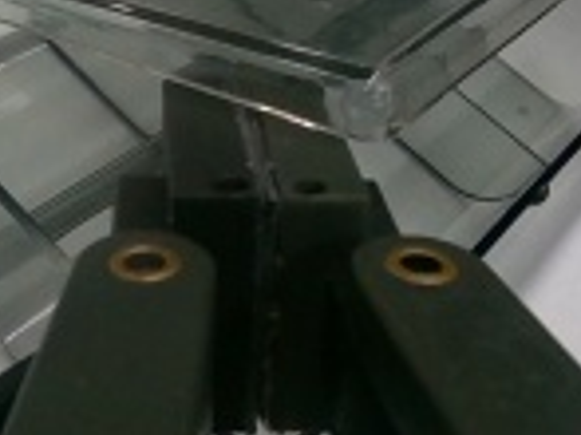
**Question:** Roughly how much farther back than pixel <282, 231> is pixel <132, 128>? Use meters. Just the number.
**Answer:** 0.119

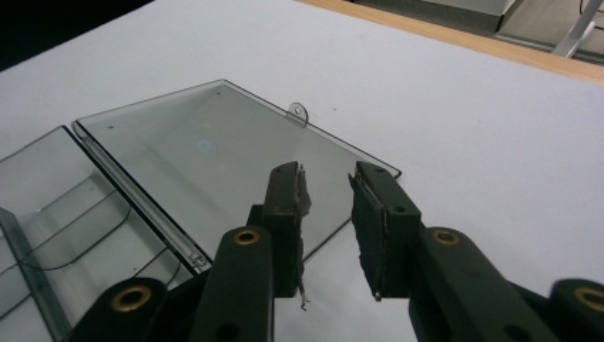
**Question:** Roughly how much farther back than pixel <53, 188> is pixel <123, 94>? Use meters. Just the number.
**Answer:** 0.080

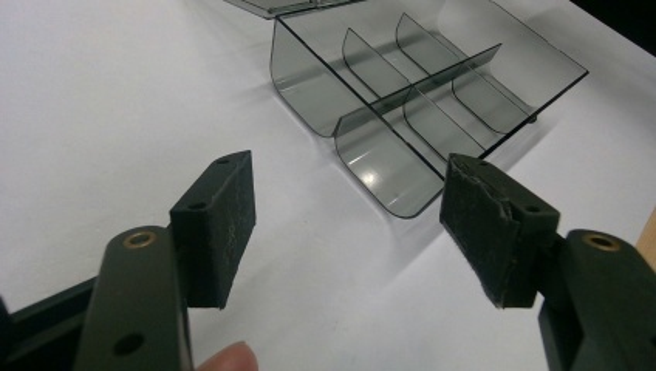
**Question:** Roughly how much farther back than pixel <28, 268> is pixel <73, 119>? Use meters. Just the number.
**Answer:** 0.037

